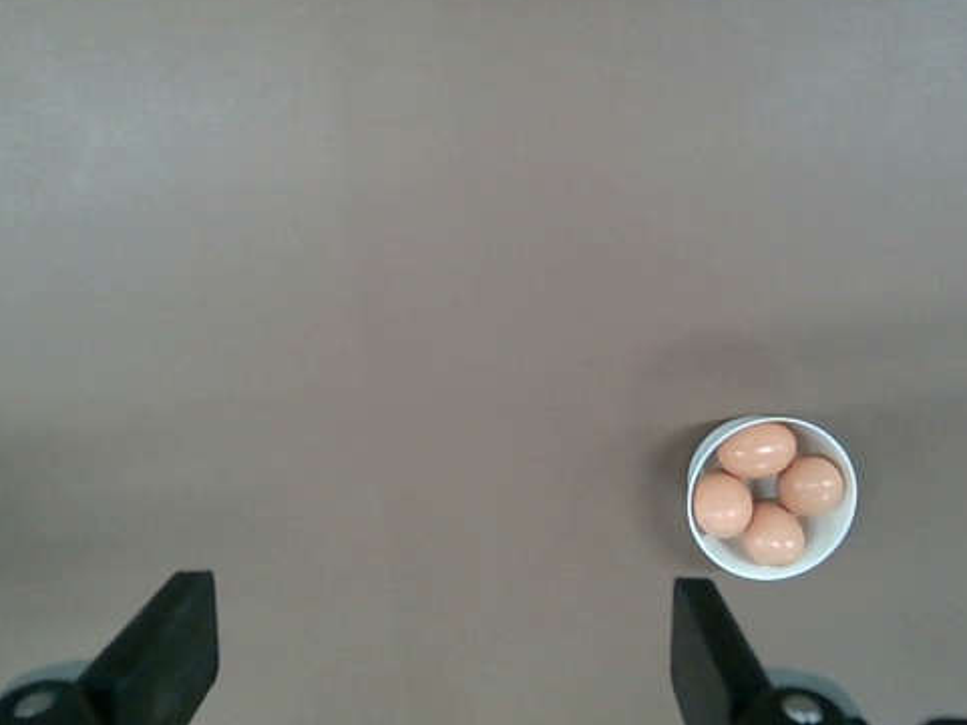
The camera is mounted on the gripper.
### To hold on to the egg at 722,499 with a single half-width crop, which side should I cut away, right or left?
Left.

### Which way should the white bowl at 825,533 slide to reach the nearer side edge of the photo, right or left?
Right.

